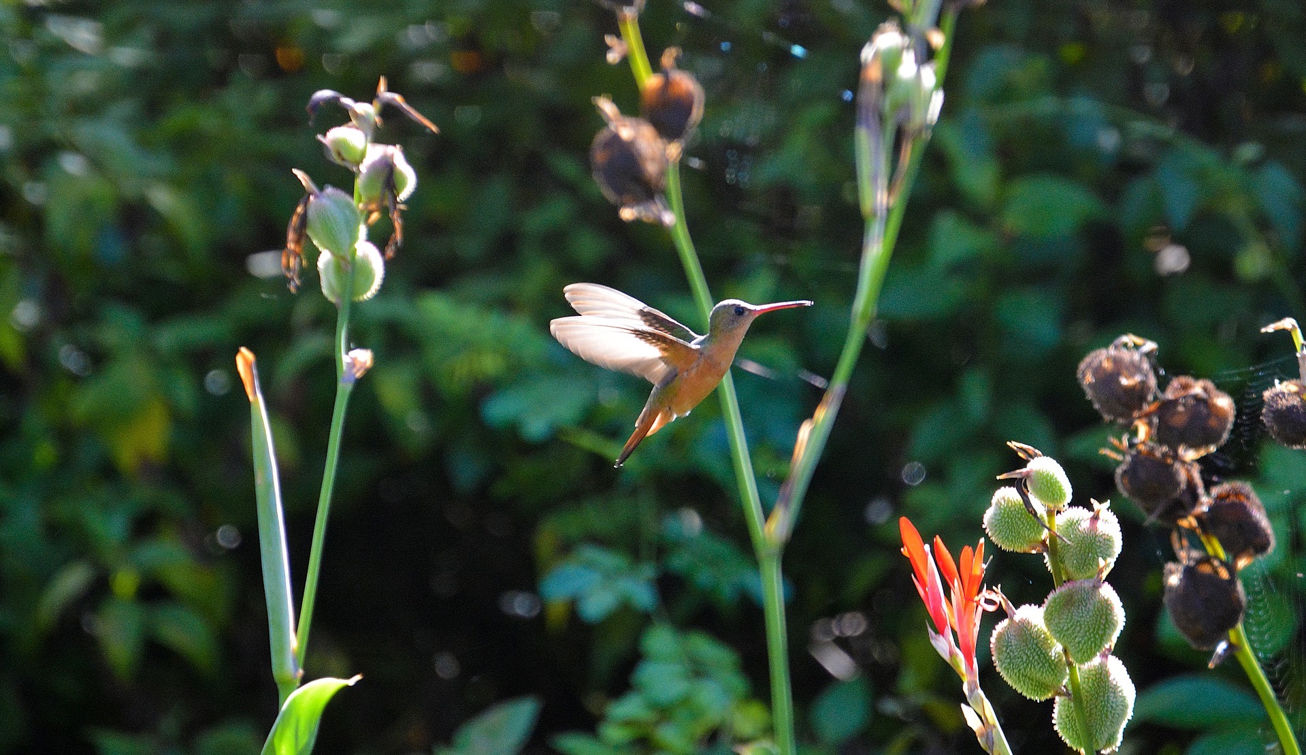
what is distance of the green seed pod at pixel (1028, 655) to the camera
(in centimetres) 46.3
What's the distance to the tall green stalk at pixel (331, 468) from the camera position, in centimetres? 50.5
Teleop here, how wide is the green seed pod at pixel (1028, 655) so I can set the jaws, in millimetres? 27
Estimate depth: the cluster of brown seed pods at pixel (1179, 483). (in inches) 17.8
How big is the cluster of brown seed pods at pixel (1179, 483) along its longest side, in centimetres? 9.8
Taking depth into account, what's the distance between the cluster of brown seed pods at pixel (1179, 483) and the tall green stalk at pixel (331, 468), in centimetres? 26.7
